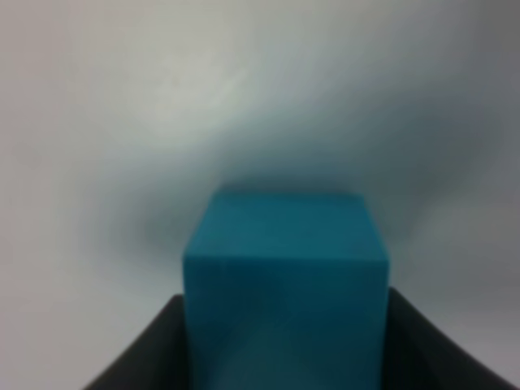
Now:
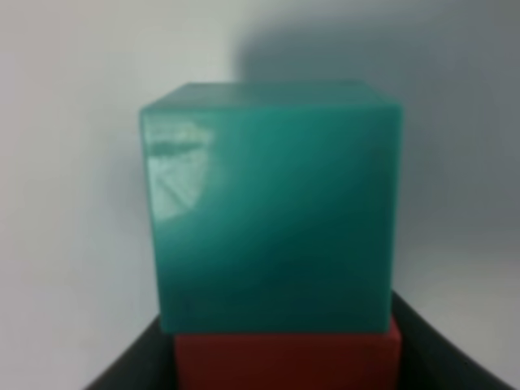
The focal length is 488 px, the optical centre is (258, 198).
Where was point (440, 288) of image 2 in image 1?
out of view
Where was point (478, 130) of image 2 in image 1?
out of view
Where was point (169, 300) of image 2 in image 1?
moved
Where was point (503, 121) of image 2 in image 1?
out of view
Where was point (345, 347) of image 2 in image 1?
out of view
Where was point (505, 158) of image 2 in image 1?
out of view
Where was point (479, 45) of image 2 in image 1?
out of view
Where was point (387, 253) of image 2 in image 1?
moved
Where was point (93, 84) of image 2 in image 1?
out of view
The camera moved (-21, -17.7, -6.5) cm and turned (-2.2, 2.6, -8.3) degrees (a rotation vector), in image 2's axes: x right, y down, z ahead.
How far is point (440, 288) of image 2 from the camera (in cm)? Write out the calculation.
Match in image 1: out of view, so can't triangulate
Estimated depth ≈ 15.2 cm
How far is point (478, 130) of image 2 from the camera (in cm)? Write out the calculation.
Match in image 1: out of view, so can't triangulate
Estimated depth ≈ 13.5 cm
